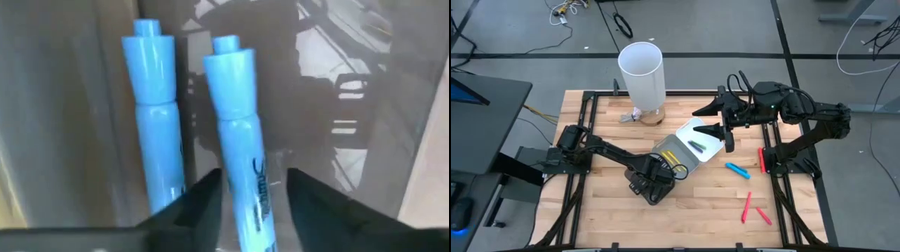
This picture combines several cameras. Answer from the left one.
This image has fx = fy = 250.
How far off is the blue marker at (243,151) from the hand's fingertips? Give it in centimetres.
My estimate: 3 centimetres.

